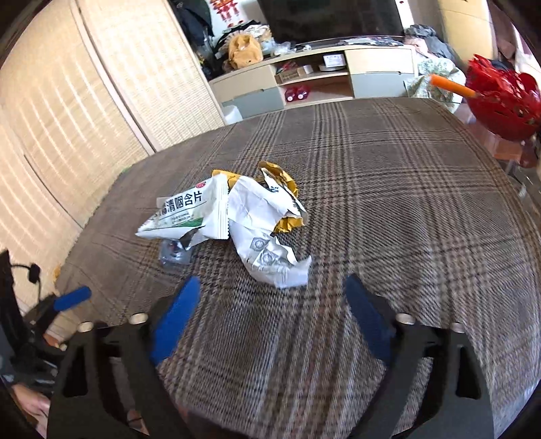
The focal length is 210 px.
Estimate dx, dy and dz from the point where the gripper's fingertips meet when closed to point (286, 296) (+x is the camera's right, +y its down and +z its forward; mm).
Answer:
(12, 22, 30)

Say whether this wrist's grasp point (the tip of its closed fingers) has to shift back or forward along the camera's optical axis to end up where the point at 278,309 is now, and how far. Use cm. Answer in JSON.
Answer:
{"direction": "forward", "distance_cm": 2.5}

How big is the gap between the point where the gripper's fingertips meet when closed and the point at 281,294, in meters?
0.04

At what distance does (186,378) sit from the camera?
13.1 centimetres

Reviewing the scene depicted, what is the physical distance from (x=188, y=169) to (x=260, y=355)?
0.36 m

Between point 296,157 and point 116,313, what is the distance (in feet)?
1.09

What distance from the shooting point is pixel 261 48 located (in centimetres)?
114.0

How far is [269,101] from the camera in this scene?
52.08 inches

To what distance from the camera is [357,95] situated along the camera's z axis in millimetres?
1119

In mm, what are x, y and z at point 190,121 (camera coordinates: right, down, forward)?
(-386, -488, 869)

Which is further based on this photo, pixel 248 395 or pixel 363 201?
pixel 363 201

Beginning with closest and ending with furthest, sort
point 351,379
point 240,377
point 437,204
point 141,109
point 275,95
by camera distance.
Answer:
point 351,379 → point 240,377 → point 437,204 → point 141,109 → point 275,95

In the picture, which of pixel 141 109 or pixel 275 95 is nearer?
pixel 141 109

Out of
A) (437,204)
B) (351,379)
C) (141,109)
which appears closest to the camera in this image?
(351,379)

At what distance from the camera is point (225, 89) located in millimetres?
1281

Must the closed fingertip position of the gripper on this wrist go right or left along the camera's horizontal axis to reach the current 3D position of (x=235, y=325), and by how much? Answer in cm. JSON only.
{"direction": "left", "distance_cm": 2.9}

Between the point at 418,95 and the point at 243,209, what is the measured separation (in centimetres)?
142.7

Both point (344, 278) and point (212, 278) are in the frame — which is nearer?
point (344, 278)

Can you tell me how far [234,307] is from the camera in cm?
16.6

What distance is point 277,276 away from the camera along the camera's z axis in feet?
0.52

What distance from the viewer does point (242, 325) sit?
15.4 cm

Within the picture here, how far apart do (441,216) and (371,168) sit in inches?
4.06

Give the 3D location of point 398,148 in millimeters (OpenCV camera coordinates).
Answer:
(172, -99, 229)

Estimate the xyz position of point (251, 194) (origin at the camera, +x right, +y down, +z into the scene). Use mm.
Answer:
(-15, -24, 172)

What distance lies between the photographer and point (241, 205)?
0.17 metres

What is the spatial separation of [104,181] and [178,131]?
39.7 centimetres

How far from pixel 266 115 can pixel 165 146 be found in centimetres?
55.8
